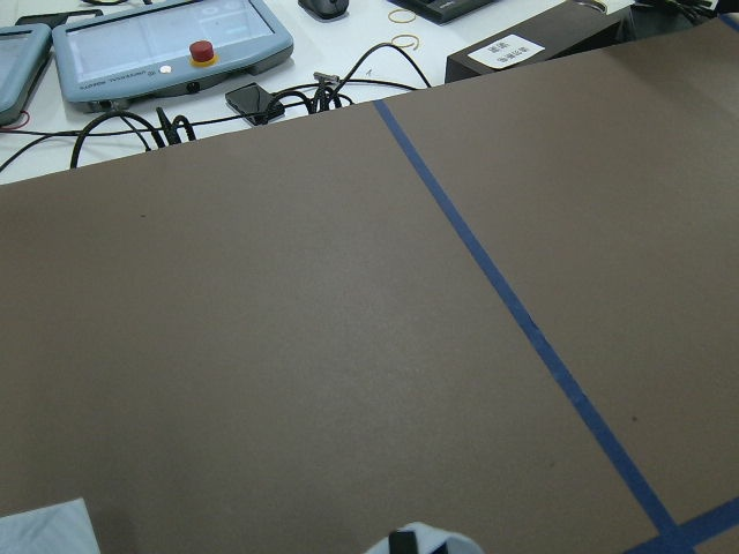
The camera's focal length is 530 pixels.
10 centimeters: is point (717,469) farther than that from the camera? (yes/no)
yes
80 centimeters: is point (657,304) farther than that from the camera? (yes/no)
no
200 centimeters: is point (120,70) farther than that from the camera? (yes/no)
no
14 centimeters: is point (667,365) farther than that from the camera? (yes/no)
yes
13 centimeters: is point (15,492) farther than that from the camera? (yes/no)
yes
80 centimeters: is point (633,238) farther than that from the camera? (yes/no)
no
